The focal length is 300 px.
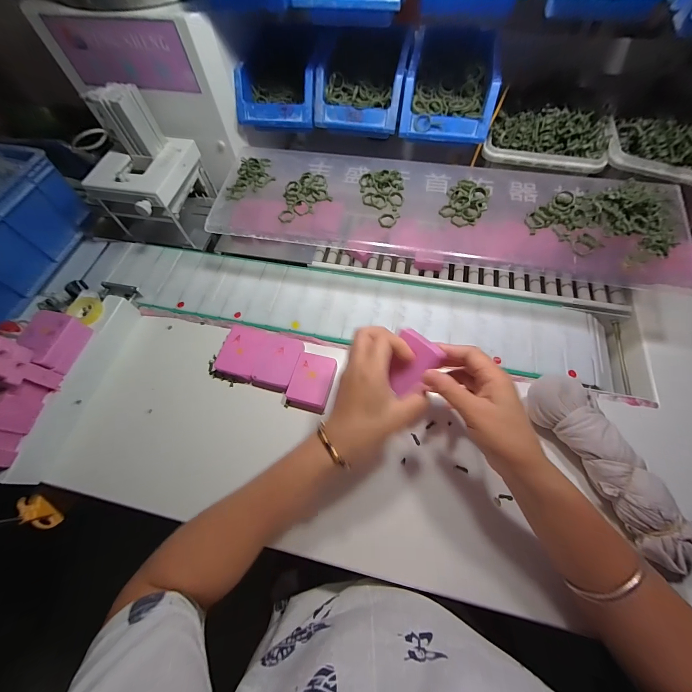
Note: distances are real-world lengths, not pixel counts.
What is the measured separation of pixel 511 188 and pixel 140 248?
0.597 m

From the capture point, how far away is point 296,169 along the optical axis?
459mm

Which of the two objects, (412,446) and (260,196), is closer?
(412,446)

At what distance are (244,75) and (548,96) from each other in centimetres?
45.6

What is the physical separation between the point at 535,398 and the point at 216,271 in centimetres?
49.0

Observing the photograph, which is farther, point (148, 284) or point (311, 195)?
point (148, 284)

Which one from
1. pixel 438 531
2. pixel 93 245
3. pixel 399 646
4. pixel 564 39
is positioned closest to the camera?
pixel 399 646

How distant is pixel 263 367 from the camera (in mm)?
417

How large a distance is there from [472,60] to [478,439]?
52.7 cm

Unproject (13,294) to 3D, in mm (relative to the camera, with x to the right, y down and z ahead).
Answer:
(-529, -82, 485)

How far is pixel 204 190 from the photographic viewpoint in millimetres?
587

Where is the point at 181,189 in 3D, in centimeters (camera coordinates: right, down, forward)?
(-26.0, -24.7, 48.1)

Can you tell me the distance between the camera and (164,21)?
1.263 feet

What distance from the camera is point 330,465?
0.931 feet

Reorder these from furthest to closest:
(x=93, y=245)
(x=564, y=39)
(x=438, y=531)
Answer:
(x=93, y=245), (x=564, y=39), (x=438, y=531)

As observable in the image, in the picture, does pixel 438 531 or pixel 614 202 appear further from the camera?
pixel 614 202

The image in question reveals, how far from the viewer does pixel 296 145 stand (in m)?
0.654

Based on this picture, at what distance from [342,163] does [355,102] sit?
0.083 meters

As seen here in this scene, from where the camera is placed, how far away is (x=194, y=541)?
0.887 feet

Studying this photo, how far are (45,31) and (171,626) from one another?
72.3cm

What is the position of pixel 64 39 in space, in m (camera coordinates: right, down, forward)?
(-0.392, -0.427, 0.424)

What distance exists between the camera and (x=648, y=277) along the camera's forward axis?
0.356 metres

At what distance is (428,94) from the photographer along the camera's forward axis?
0.432m
